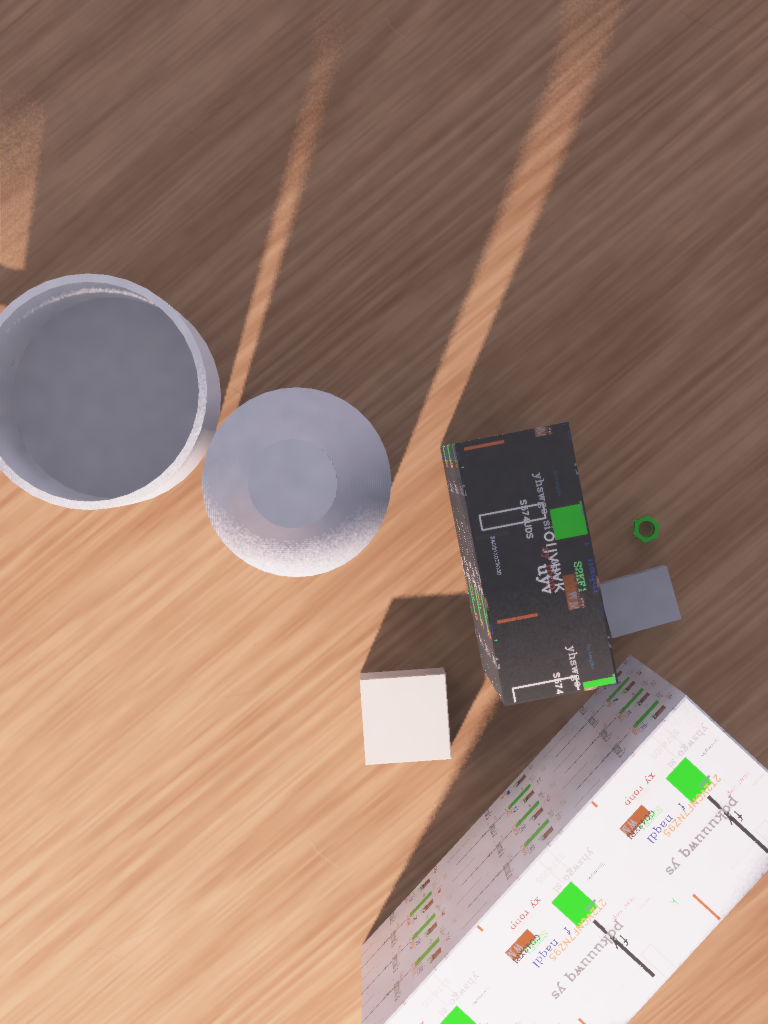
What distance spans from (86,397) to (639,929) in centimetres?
34.2

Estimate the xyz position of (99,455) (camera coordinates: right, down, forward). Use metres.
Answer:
(-0.114, -0.023, 1.198)

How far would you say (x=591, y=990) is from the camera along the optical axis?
3.269 feet

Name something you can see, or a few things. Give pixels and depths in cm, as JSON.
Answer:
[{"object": "nut", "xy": [652, 535], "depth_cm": 119.9}, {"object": "box", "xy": [529, 564], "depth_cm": 101.2}]

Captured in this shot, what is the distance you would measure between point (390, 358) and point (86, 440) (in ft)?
0.415

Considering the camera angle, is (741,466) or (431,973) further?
(741,466)

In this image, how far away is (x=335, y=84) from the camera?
120.1 centimetres

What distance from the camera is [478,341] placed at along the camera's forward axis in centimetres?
120.3

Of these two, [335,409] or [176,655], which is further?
[176,655]

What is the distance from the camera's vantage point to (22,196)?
1200 mm

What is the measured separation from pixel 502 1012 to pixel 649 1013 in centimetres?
22.5

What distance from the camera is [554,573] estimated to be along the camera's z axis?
1.012 m

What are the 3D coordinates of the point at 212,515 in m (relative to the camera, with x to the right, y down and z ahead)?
(-0.061, 0.001, 1.060)

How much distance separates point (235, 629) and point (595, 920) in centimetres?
26.1

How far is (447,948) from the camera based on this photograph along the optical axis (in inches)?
39.66

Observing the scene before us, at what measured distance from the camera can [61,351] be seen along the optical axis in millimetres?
1197

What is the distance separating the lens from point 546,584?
1.012 meters
